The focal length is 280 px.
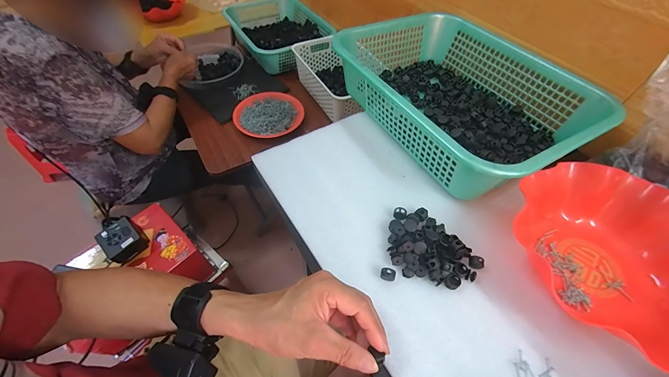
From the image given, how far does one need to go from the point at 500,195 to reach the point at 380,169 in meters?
0.177

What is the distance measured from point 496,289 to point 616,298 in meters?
0.135

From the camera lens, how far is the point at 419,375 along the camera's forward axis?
0.926 ft

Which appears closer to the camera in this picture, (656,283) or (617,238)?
(656,283)

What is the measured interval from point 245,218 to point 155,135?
1.720 feet

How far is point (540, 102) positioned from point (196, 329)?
1.982 feet

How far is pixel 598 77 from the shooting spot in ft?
1.430

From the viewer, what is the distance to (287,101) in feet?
2.746

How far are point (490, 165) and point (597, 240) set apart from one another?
199mm

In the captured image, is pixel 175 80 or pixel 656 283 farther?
pixel 175 80

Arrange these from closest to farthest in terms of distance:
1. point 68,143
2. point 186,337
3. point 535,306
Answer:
point 186,337, point 535,306, point 68,143

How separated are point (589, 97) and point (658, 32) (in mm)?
96

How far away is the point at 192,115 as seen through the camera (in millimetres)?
766

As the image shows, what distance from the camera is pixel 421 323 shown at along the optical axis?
31.1cm

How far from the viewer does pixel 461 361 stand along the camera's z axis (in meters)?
0.290

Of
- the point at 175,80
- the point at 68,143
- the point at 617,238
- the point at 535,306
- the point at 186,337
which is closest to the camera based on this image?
the point at 186,337

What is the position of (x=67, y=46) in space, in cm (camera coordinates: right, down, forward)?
(-52.3, -27.9, 55.4)

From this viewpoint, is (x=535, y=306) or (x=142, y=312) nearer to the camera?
(x=142, y=312)

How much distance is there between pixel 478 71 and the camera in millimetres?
574

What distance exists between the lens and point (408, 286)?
331 millimetres

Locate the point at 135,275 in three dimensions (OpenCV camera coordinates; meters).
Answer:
(-0.216, 0.095, 0.307)

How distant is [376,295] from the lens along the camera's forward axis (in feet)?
1.067

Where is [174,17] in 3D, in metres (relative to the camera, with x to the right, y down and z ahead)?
(-0.635, -0.677, 1.118)
